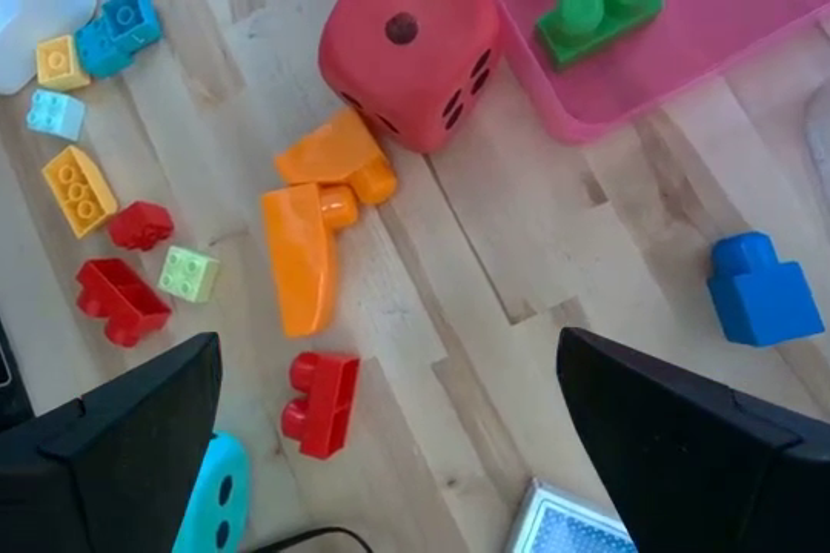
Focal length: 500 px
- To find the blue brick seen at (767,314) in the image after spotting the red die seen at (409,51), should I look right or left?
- right
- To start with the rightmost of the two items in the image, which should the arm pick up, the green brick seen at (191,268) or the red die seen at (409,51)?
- the red die
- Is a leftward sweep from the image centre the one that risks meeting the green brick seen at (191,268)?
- yes
